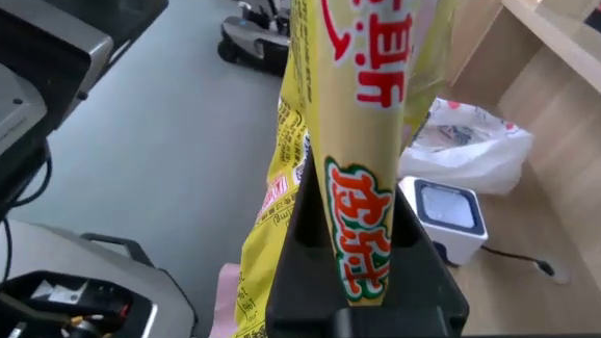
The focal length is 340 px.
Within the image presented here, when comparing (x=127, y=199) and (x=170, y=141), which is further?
(x=170, y=141)

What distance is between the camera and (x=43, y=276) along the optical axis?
0.827 meters

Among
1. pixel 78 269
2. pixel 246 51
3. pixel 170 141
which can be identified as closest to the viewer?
pixel 78 269

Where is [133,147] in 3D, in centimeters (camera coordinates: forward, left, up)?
(140.4, 68.2, 9.0)

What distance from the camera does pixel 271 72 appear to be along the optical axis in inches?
84.19

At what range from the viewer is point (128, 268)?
0.892 m

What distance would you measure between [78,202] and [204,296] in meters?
0.543

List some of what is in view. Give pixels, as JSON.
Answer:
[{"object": "packet", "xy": [366, 133]}]

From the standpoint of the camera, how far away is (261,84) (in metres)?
2.045

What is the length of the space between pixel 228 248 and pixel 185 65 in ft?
3.928

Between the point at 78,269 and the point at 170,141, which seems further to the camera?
the point at 170,141

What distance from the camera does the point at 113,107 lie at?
4.970 feet

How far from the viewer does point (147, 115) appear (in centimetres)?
154.8

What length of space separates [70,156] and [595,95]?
5.128ft

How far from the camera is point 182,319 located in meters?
0.832

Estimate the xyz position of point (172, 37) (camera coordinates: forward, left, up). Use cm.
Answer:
(209.0, 78.8, 80.7)

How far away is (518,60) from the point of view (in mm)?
853

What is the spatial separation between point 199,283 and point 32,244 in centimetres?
45.3
